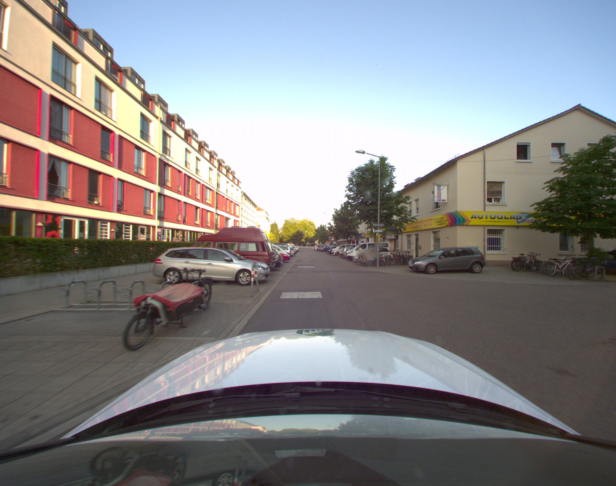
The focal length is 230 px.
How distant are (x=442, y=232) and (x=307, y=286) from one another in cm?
1484

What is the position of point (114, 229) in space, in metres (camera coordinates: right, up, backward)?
(-15.83, 0.97, -18.48)

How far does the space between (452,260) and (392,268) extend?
422 centimetres

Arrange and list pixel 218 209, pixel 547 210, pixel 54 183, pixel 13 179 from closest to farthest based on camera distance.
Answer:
pixel 13 179
pixel 547 210
pixel 54 183
pixel 218 209

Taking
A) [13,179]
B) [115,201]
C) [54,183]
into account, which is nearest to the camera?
[13,179]

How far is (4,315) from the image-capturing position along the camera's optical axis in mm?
4927

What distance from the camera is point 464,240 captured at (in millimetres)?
16836

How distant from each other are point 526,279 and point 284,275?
12154 millimetres

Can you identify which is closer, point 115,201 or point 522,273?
point 522,273

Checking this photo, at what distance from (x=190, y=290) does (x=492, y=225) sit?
1985 cm

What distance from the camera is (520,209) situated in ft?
55.7

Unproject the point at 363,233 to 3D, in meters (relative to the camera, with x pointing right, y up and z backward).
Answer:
(9.80, 1.47, -44.38)

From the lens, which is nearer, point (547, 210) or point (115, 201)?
point (547, 210)

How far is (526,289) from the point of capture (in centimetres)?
871

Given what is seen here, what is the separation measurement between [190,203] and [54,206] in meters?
16.3

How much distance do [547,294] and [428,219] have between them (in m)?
13.8

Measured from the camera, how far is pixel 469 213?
16.7 meters

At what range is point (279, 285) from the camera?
31.0 ft

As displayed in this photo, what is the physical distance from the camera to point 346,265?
19.6m

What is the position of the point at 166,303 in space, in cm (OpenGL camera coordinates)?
(-235, -99, -371)

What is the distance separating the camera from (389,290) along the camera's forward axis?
326 inches

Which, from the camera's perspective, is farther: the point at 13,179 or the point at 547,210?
the point at 547,210

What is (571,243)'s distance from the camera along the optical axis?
17186 mm
